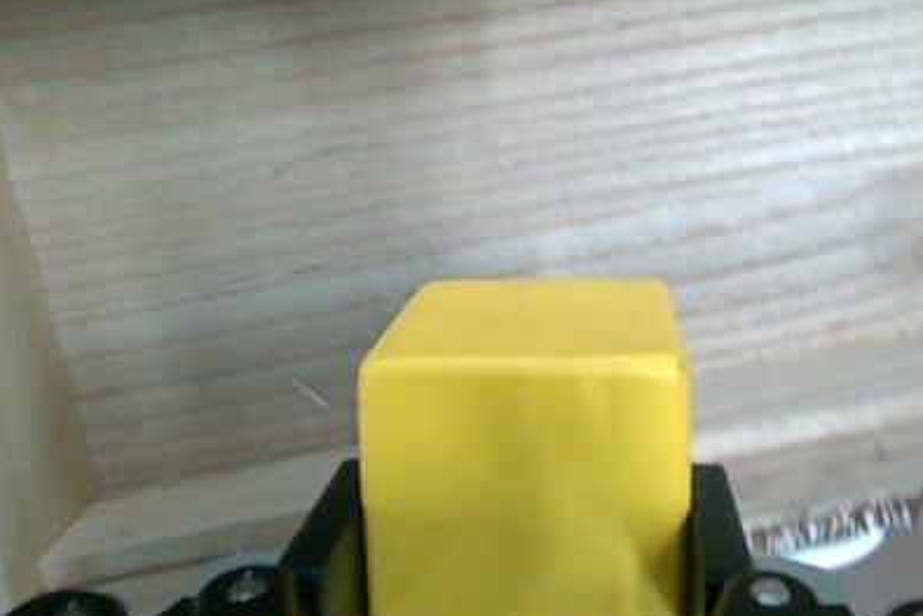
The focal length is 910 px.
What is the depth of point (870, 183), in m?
0.276
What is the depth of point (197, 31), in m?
0.256
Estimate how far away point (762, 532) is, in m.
0.216
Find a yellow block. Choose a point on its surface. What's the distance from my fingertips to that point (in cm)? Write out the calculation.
Where the fingertips would meet: pixel (538, 513), depth ≈ 16.4 cm
Yellow block: pixel (523, 404), depth ≈ 13.4 cm
Forward = object depth - fingertip depth = 13.4 - 16.4 = -3.0 cm
Right of the fingertips ≈ 0.0 cm
Down from the fingertips ≈ -2.7 cm
Total distance = √(forward² + right² + down²) = √((-3.0)² + 0.0² + (-2.7)²) = 4.0 cm
